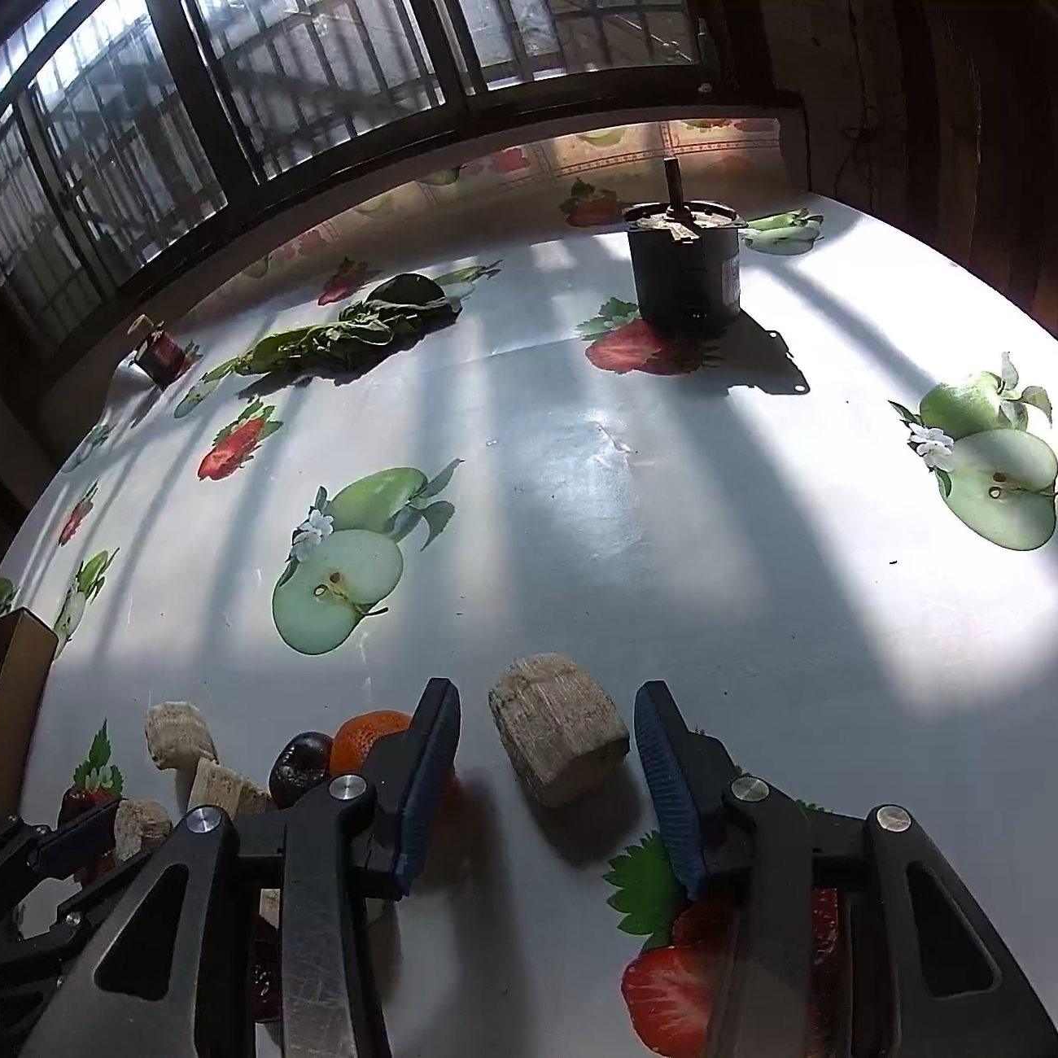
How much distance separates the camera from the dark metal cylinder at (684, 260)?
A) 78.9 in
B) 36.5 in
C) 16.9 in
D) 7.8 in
D
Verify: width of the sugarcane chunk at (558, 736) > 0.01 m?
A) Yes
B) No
A
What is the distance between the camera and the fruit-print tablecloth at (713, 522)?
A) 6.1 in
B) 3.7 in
A
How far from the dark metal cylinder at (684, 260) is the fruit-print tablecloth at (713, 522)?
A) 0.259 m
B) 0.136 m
B
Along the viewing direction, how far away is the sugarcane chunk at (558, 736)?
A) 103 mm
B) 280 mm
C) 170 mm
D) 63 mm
A
